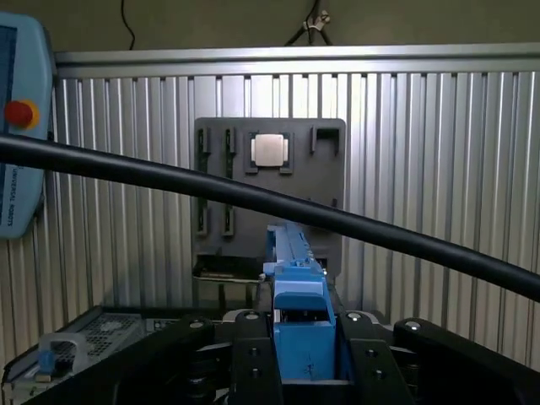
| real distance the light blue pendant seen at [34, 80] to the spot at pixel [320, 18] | 71.4 centimetres |
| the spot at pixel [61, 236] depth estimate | 48.7 centimetres |
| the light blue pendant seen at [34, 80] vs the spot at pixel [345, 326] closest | the spot at pixel [345, 326] |
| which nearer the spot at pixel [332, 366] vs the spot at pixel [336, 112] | the spot at pixel [332, 366] |
